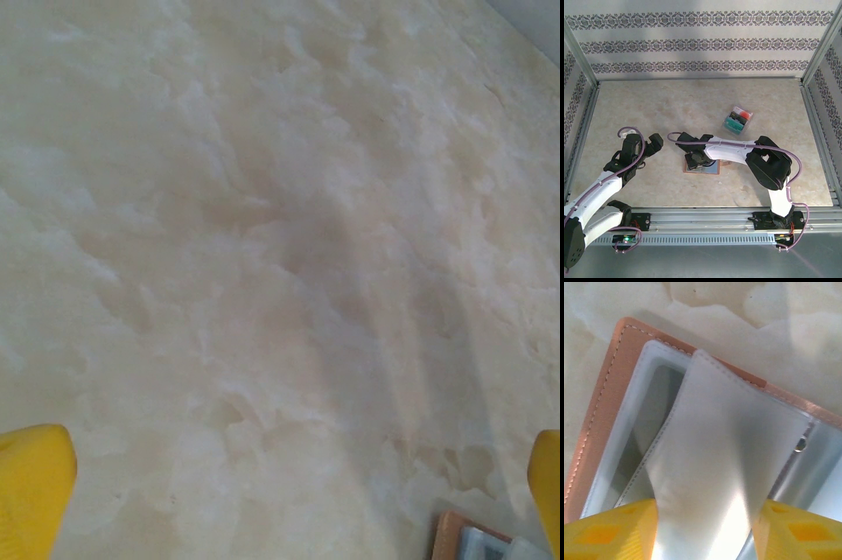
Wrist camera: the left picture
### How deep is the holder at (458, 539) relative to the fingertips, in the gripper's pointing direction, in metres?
0.086

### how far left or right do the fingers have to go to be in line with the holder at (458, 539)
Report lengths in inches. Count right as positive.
+3.3

